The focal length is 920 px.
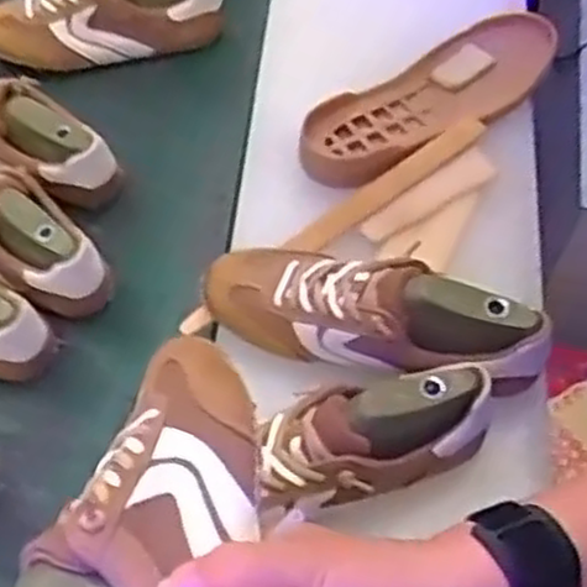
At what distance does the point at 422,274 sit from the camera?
63.0 centimetres

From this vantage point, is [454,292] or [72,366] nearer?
[454,292]

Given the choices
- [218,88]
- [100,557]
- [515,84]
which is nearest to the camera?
[100,557]

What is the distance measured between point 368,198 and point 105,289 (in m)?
0.244

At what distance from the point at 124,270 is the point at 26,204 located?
0.377ft

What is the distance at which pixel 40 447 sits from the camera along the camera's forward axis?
72.8cm

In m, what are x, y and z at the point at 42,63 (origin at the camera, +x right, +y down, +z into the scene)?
(-0.263, -0.240, 0.947)

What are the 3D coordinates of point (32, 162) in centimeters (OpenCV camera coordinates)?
(-24.0, -12.0, 83.1)

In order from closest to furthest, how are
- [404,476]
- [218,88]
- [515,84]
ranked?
[404,476], [515,84], [218,88]

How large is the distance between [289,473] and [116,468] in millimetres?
187

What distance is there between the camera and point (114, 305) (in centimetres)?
81.1

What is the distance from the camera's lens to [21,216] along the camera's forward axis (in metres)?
0.750

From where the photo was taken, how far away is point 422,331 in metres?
0.632

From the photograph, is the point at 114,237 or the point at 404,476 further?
the point at 114,237

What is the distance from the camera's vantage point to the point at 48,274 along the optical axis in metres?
0.751

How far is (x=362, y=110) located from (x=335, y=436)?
0.355 metres

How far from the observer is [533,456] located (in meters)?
0.680

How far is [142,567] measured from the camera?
363mm

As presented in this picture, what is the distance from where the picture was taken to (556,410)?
976 mm

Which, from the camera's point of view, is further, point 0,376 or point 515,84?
point 515,84

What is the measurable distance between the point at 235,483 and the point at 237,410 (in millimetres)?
40

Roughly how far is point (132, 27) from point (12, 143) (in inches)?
7.50

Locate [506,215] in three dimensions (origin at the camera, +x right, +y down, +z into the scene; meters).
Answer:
(0.174, -0.064, 0.767)
